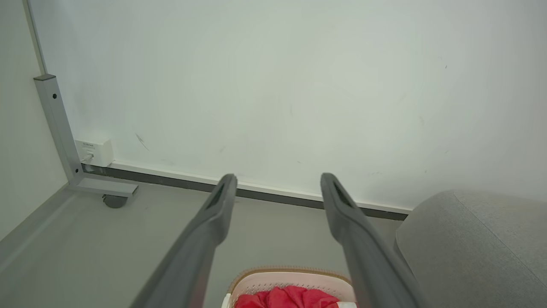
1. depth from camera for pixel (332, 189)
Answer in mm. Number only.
92
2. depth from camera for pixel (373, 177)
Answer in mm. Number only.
792
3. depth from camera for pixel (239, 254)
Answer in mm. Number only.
626
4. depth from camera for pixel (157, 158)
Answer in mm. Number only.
738
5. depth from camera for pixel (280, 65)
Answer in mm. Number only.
584
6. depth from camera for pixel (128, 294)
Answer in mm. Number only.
471
